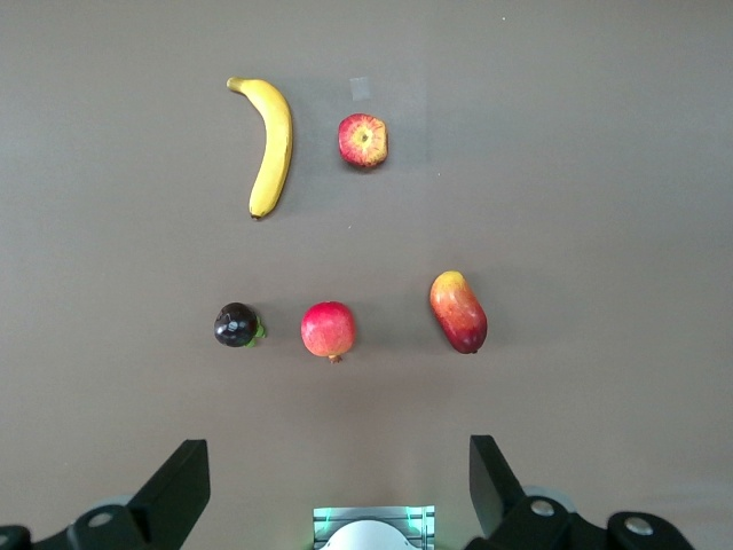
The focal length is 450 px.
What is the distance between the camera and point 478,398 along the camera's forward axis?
684mm

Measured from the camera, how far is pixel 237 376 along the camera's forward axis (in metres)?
0.678

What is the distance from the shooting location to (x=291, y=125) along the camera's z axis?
60.1cm

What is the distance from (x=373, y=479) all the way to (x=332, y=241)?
1.262 feet

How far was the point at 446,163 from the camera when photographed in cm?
62.7

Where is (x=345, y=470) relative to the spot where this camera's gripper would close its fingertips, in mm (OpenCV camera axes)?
(-29, 240, 539)

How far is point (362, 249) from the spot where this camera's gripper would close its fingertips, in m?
0.494

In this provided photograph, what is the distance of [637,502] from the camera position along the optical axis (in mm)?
714

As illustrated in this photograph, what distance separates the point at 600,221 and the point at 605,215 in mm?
10

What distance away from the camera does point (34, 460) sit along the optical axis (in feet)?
2.300

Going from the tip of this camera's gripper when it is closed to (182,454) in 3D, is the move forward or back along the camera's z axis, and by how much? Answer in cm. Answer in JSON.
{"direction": "back", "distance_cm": 2.9}

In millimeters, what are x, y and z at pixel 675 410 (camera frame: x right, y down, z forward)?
(477, 205, 688)

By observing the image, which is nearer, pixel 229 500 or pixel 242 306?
pixel 242 306

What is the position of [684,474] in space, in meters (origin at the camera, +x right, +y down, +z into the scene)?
(0.504, 0.313, 0.706)

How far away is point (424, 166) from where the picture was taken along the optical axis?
0.627 meters

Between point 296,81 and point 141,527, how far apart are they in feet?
1.978

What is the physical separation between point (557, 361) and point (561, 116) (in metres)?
0.358

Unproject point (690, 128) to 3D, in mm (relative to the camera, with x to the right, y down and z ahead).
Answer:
(449, -212, 618)

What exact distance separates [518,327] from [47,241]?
0.706m

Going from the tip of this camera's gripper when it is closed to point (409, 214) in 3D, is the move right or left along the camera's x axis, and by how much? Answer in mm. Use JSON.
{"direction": "right", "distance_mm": 67}

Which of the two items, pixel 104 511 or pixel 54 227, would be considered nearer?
pixel 104 511

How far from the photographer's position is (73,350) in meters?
0.671

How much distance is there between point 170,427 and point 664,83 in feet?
2.900

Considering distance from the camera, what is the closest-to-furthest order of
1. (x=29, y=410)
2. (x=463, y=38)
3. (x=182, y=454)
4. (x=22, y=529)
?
1. (x=22, y=529)
2. (x=182, y=454)
3. (x=463, y=38)
4. (x=29, y=410)

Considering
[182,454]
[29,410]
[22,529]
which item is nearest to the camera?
[22,529]

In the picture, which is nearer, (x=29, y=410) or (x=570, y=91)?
(x=570, y=91)

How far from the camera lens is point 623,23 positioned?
0.596 m
